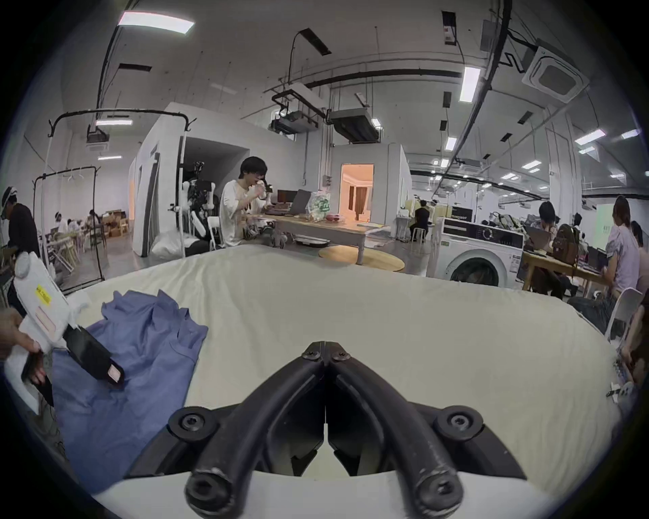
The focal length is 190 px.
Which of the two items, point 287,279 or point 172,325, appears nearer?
point 172,325

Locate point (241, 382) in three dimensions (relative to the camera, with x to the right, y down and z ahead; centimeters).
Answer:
(-12.6, 18.7, 23.7)

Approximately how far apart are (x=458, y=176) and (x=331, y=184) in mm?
4916

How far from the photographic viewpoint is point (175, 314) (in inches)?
13.70

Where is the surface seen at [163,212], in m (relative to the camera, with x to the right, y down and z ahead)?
(-2.931, -0.863, 2.627)

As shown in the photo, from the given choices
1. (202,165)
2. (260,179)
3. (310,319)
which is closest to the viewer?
(310,319)

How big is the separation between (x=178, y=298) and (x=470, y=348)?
746mm

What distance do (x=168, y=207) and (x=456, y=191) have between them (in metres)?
8.603

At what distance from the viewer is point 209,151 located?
3.745 m

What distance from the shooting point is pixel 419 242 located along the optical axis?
5.335 m

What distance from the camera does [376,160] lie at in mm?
5421

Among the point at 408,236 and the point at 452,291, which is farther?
the point at 408,236

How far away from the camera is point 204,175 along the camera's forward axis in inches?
188.69

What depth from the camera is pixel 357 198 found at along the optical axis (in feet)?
21.389

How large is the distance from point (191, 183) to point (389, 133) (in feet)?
23.507

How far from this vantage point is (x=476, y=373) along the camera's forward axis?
241 millimetres

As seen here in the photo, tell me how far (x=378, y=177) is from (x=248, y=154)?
385.4cm

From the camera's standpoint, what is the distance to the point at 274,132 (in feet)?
15.313

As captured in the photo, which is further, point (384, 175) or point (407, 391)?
point (384, 175)

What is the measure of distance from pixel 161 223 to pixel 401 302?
3892 millimetres

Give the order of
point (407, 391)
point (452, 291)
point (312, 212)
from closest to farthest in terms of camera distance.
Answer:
point (407, 391)
point (452, 291)
point (312, 212)

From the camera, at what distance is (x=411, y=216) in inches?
227.85

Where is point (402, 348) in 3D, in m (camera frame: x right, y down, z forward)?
(0.155, 0.178, 0.338)
